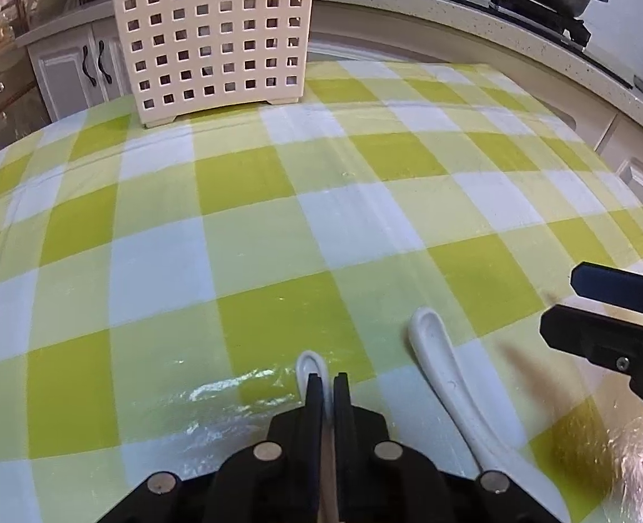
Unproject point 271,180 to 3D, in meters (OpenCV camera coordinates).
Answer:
(-0.031, -0.051, 0.209)

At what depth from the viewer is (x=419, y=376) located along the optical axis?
0.139m

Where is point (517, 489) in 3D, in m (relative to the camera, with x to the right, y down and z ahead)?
(0.044, 0.049, 0.054)

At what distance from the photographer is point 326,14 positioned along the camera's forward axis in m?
0.465

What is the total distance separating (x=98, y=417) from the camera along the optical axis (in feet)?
0.374

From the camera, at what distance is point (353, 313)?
15.5 cm

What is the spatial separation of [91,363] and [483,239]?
0.742 ft

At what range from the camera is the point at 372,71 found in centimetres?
34.8

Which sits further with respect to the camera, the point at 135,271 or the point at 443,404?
the point at 135,271

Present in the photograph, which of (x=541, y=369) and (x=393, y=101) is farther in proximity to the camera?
(x=393, y=101)

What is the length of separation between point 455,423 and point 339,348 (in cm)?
6.1

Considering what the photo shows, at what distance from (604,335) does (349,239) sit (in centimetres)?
13.3

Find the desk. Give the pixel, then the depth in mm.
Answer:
[162, 268], 163 mm

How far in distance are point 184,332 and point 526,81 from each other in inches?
22.97

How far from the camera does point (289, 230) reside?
0.184 metres

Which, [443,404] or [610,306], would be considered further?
[610,306]

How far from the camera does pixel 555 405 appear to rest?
5.16 inches

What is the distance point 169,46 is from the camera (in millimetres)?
200
